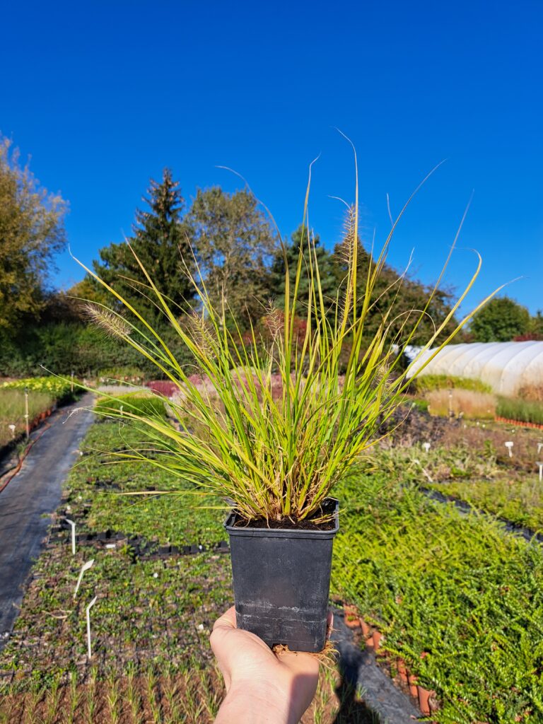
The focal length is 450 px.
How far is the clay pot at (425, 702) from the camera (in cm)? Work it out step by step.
Edge pixels: (424, 688), (426, 715)
Actual size ≈ 11.5 cm
Size in pixels = √((426 − 424)² + (715 − 688)²) = 27 px
Depth = focal length × actual size ÷ size in pixels = 450 × 11.5 ÷ 27 = 191.7 cm
